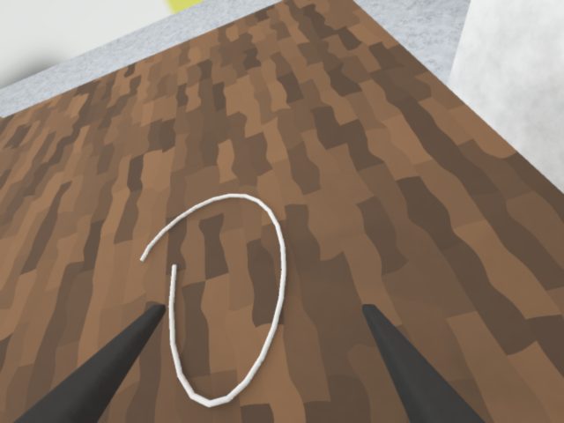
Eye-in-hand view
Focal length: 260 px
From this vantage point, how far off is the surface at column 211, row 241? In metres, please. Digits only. 0.211
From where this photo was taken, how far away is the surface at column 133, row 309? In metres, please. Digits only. 0.196
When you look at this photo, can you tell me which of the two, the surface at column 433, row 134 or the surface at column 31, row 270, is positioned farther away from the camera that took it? surface at column 31, row 270
